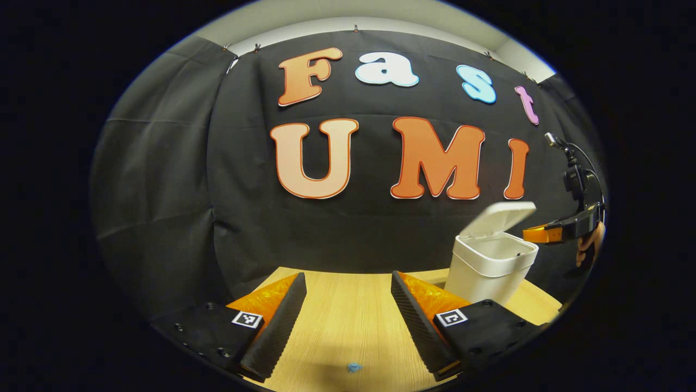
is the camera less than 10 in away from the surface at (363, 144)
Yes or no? No.
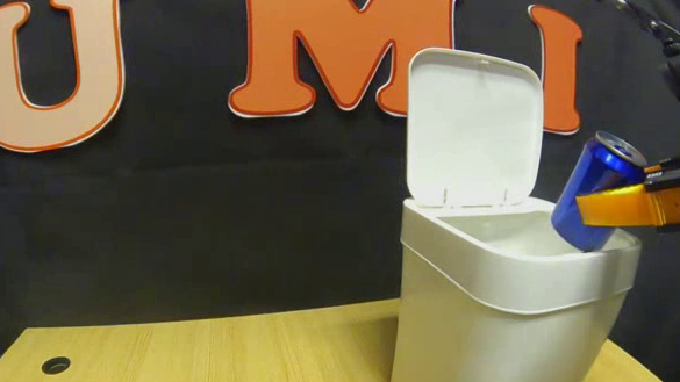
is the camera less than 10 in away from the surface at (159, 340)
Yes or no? No.
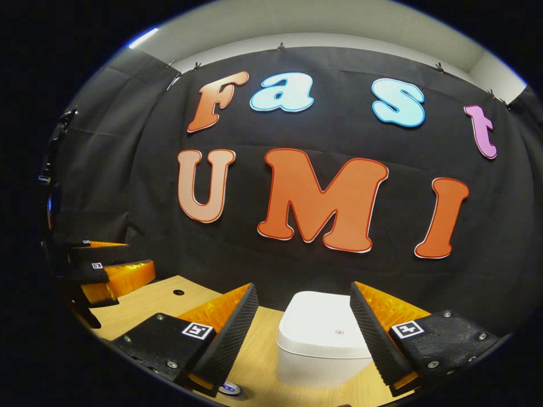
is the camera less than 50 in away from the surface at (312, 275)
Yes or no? Yes.
